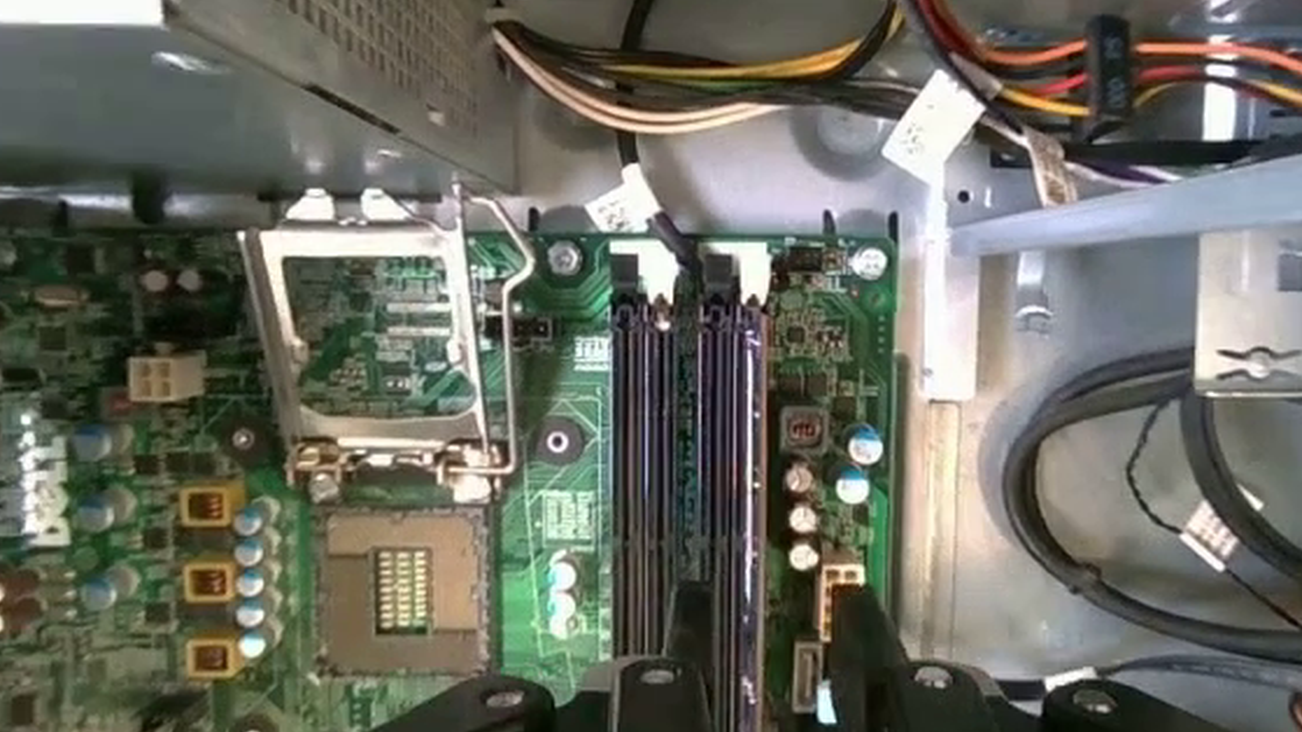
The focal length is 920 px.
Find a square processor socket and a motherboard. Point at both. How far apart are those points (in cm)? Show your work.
Square processor socket: pixel (401, 572), depth ~ 22.2 cm
Motherboard: pixel (206, 600), depth ~ 21.5 cm
Offset across the image ~ 4.4 cm
Depth offset = 22.2 - 21.5 = 0.7 cm
Total distance = sqrt(offset across the image**2 + depth offset**2) = sqrt(4.4**2 + 0.7**2) = 4.5 cm
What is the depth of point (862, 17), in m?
0.226
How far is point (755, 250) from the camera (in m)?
0.207
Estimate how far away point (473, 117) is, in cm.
18.4
